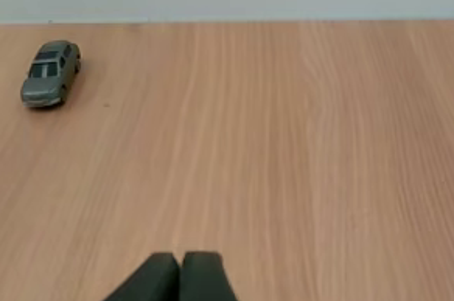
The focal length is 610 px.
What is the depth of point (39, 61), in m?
0.399
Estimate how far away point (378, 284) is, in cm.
27.0
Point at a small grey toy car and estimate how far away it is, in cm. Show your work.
Pixel: (55, 67)
Edges: (32, 66), (72, 84)
Apparent size = √((72 - 32)² + (84 - 66)²) = 44 px
Actual size ≈ 2.8 cm
Distance = focal length · actual size / apparent size = 610 · 2.8 / 44 = 38.8 cm
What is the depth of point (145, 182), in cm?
33.0
